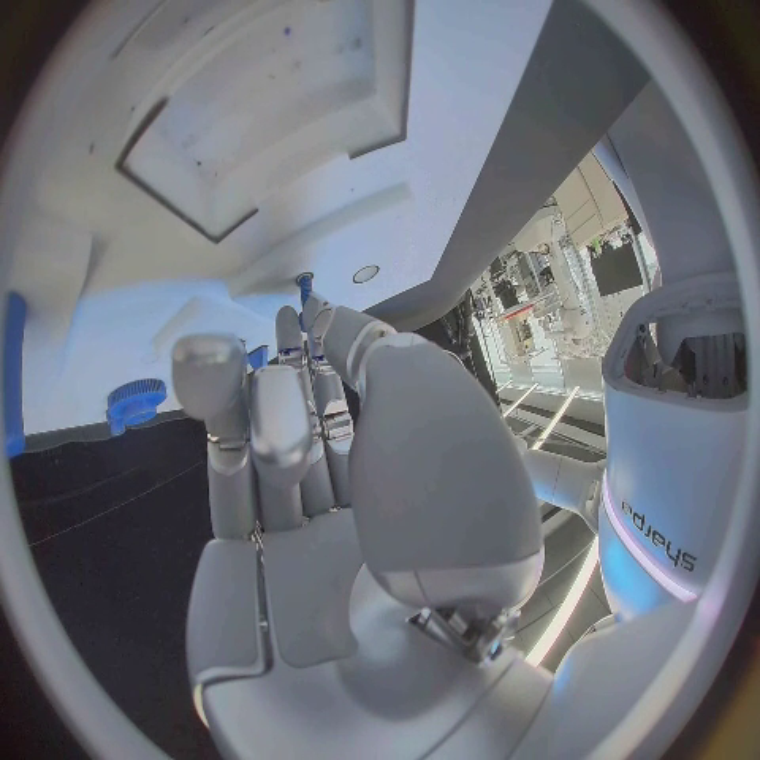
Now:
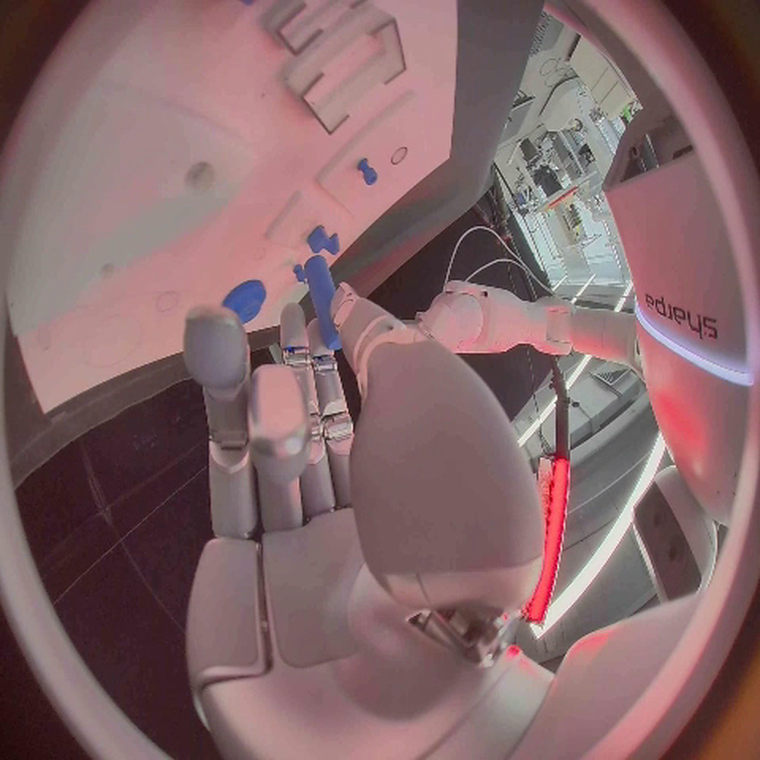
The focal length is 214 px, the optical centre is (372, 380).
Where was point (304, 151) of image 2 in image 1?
[205, 249]
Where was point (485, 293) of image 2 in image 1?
hidden
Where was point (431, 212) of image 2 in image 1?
[394, 323]
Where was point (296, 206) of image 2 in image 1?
[202, 319]
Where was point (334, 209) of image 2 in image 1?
[265, 323]
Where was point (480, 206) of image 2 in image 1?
[446, 320]
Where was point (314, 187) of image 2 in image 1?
[229, 299]
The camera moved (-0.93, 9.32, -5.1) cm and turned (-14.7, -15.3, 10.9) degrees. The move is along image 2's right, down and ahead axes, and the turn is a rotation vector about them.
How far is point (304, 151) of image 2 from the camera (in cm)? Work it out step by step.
Match in image 1: (205, 249)
Lens distortion: too large to triangulate
Estimated depth ~ 12.6 cm
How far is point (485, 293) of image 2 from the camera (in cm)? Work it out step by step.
Match in image 1: hidden, so can't triangulate
Estimated depth ~ 37.2 cm
